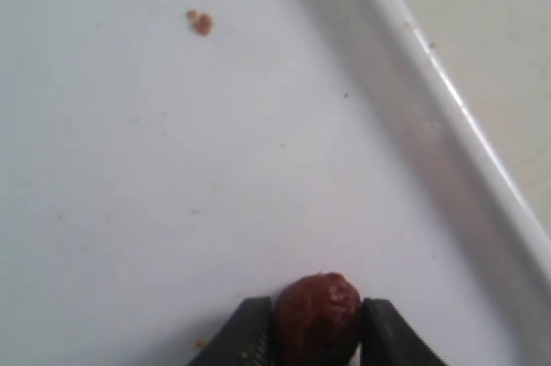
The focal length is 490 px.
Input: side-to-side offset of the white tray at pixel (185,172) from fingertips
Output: It comes to 3.5 cm to the left.
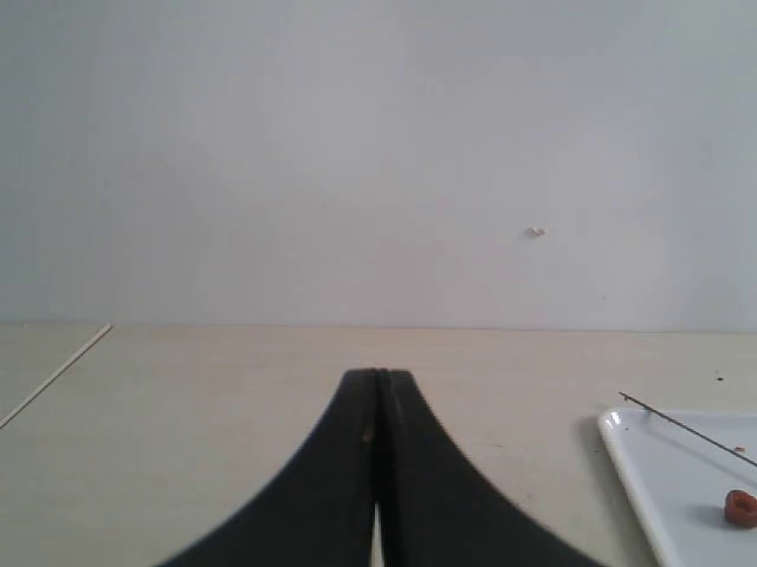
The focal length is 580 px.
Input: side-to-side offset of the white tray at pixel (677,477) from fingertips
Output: It comes to 23.0 cm to the right.
